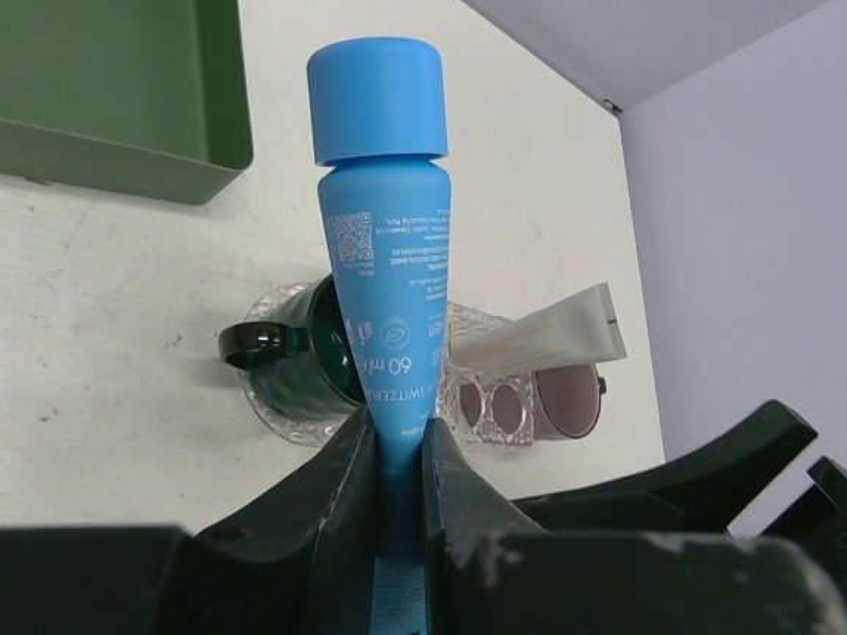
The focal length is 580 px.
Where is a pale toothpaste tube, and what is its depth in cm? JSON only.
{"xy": [576, 330], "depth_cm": 37.5}
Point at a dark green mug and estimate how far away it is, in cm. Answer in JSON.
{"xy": [294, 352], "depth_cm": 32.2}
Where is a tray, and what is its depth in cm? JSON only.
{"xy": [117, 93], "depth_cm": 35.6}
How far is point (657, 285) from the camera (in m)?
0.823
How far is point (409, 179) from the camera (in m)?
0.113
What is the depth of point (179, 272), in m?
0.363
